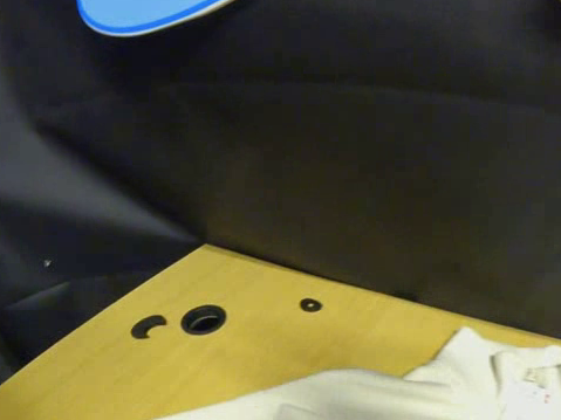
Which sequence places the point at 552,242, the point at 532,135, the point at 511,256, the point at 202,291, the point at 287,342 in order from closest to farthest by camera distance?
1. the point at 532,135
2. the point at 552,242
3. the point at 511,256
4. the point at 287,342
5. the point at 202,291

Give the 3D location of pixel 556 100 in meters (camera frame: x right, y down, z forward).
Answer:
(0.148, -0.080, 0.163)

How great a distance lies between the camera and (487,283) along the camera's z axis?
11.24 inches

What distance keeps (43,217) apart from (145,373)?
333 millimetres

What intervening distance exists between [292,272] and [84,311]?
371mm

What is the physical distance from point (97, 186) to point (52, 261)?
0.555ft

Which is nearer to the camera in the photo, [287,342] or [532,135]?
[532,135]

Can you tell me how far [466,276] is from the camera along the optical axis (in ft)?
0.967

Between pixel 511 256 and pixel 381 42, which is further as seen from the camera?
pixel 511 256

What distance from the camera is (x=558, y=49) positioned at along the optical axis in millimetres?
144

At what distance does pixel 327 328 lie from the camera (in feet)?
1.143

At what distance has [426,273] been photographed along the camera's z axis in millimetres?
321

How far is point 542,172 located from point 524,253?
85 mm

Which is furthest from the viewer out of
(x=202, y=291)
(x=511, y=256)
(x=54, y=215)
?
(x=54, y=215)

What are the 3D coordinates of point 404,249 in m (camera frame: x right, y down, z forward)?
(0.109, 0.039, 0.317)

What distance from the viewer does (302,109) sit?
271 mm

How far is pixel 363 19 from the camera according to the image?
19.8 cm

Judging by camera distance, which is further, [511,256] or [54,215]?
[54,215]

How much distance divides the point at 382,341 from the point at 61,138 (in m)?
0.525

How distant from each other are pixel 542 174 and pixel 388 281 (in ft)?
0.677

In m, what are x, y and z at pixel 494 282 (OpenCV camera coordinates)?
(0.185, 0.067, 0.281)

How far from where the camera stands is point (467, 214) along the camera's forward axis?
0.253m

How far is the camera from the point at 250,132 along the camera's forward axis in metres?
0.317
